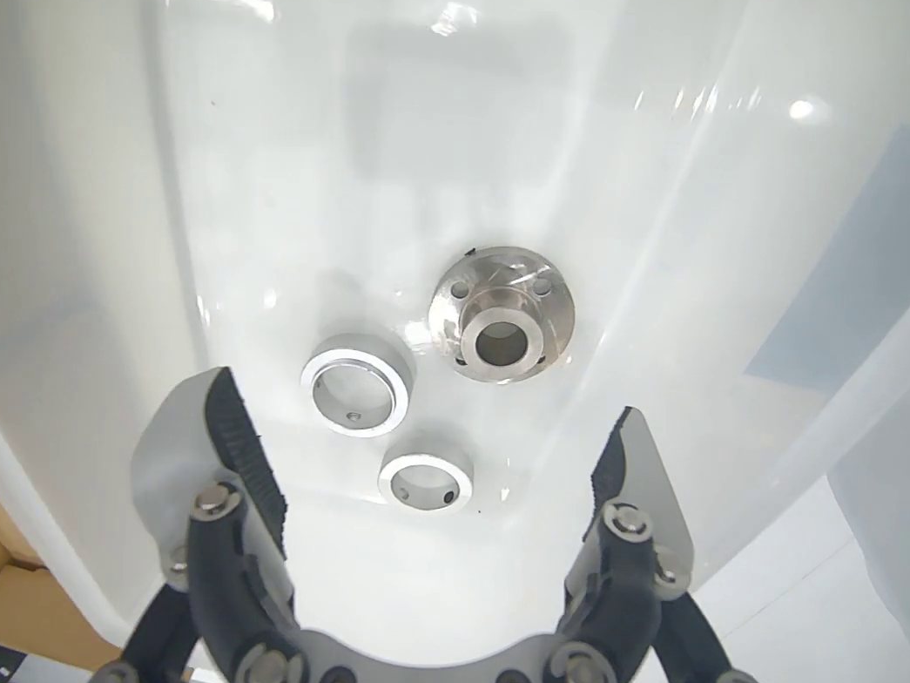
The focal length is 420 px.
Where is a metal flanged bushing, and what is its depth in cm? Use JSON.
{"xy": [503, 310], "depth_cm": 14.2}
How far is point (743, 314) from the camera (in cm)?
15.7
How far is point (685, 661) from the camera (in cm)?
7.1
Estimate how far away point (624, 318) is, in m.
0.165
